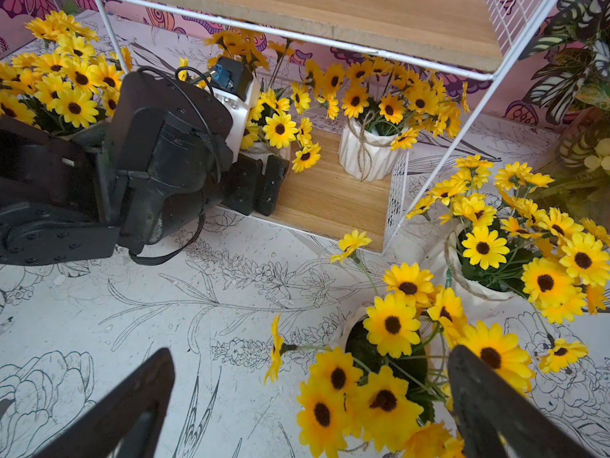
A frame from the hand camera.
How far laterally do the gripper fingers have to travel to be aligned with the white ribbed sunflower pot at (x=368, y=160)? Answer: 8.2 centimetres to the right.
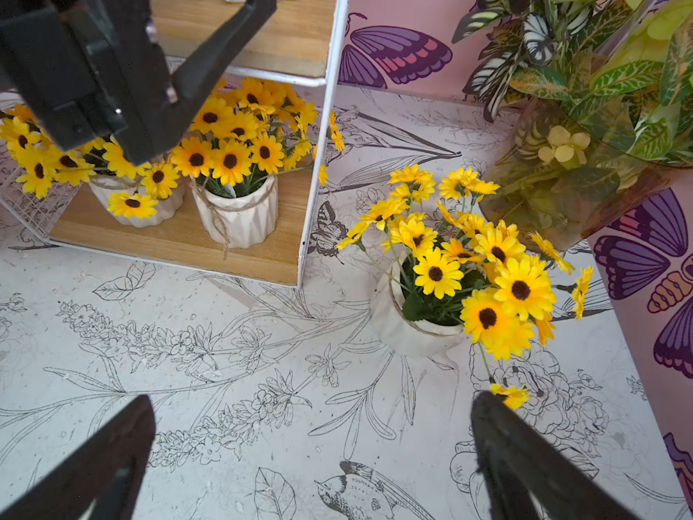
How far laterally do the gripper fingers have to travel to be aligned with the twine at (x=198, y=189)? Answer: 11.2 centimetres to the left.
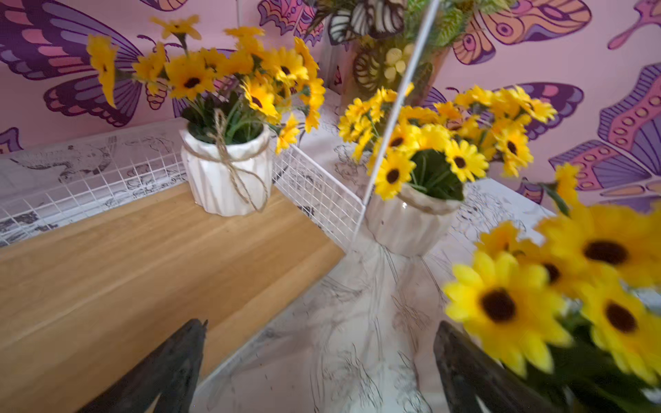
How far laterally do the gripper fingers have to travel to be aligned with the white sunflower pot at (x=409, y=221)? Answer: 9.4 centimetres to the right.
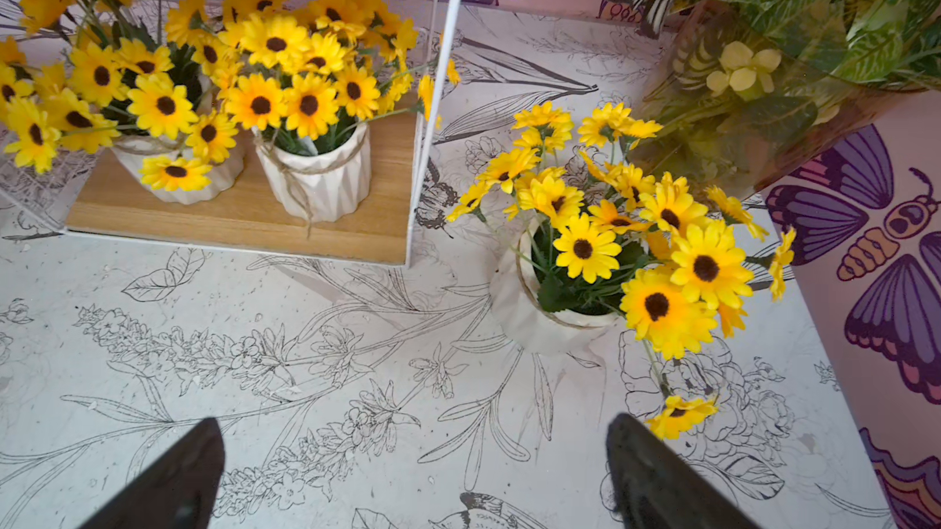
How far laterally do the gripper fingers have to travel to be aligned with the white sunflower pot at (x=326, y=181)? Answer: 7.0 centimetres to the left.
